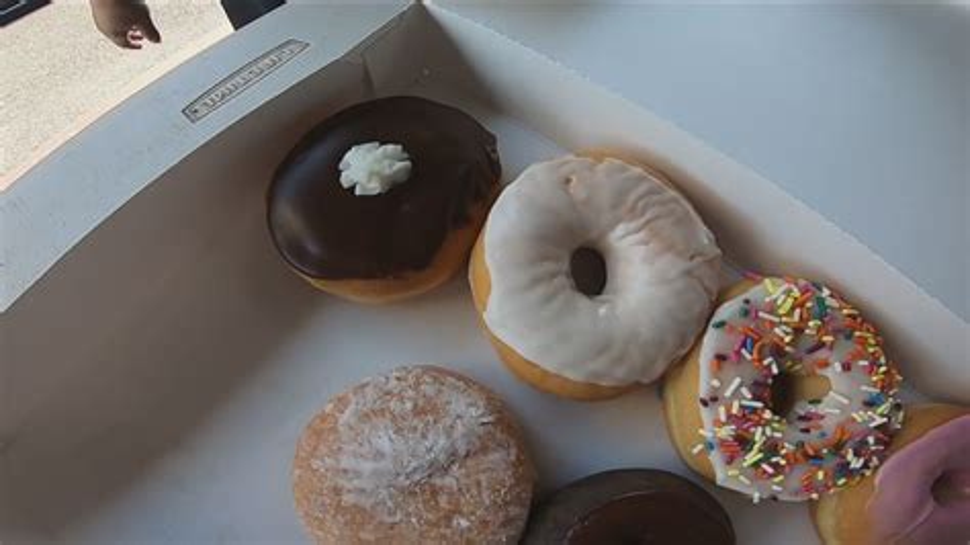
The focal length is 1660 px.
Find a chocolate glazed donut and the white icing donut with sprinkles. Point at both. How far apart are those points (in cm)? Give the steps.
Chocolate glazed donut: pixel (391, 214), depth ≈ 62.2 cm
White icing donut with sprinkles: pixel (756, 384), depth ≈ 60.6 cm
Difference in the image plane ≈ 14.8 cm
Depth difference = 62.2 − 60.6 = 1.6 cm
Total distance = √(difference in the image plane² + depth difference²) = √(14.8² + 1.6²) = 14.9 cm
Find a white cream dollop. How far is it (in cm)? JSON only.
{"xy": [375, 166], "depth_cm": 62.1}
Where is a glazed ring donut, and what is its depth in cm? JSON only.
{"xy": [592, 275], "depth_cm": 65.2}
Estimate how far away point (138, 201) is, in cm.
60.4
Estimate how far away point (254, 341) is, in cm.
65.8
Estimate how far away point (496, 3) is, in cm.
65.3
